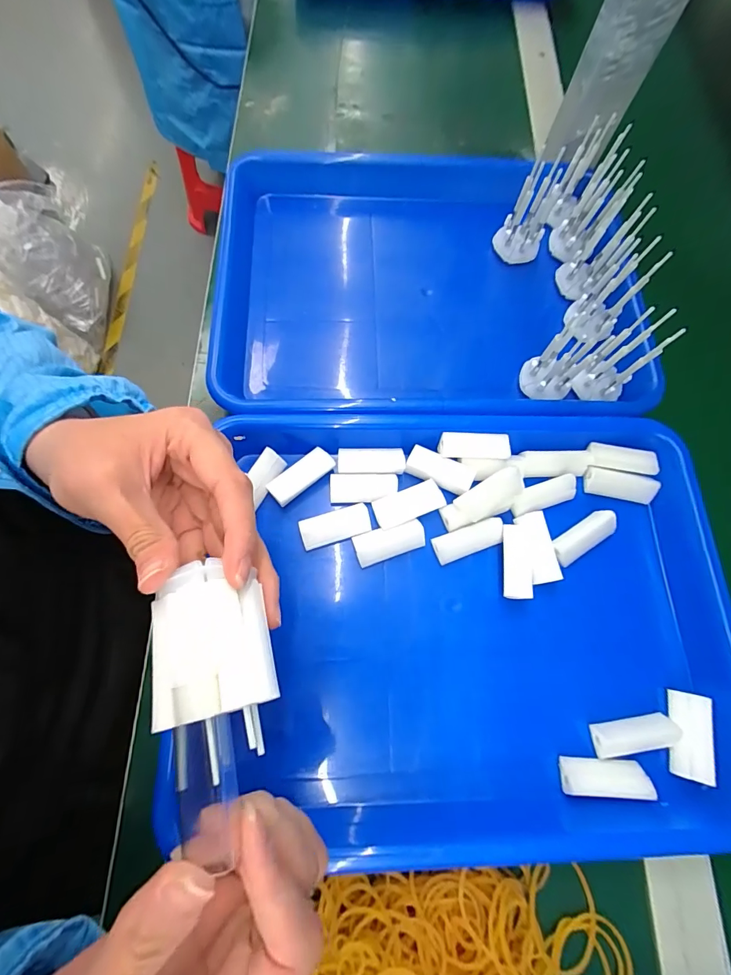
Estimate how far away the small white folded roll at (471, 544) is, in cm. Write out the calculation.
Opposite edges: (434, 553), (503, 526)
Real size ≈ 4.8 cm
Apparent size = sqrt((503 - 434)^2 + (553 - 526)^2) = 74 px
Focal length ≈ 410 px
Distance = focal length * real size / apparent size = 410 * 4.8 / 74 = 26.6 cm
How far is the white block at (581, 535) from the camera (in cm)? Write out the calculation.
Opposite edges: (556, 556), (615, 514)
Real size ≈ 4.8 cm
Apparent size = sqrt((615 - 556)^2 + (556 - 514)^2) = 72 px
Distance = focal length * real size / apparent size = 410 * 4.8 / 72 = 27.3 cm
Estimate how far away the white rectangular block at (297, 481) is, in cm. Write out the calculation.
Opposite edges: (272, 497), (329, 454)
Real size ≈ 4.9 cm
Apparent size = sqrt((329 - 272)^2 + (497 - 454)^2) = 71 px
Distance = focal length * real size / apparent size = 410 * 4.9 / 71 = 28.3 cm
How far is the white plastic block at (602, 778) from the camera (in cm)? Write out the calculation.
Opposite edges: (560, 777), (652, 782)
Real size ≈ 5.2 cm
Apparent size = sqrt((652 - 560)^2 + (782 - 777)^2) = 92 px
Distance = focal length * real size / apparent size = 410 * 5.2 / 92 = 23.2 cm
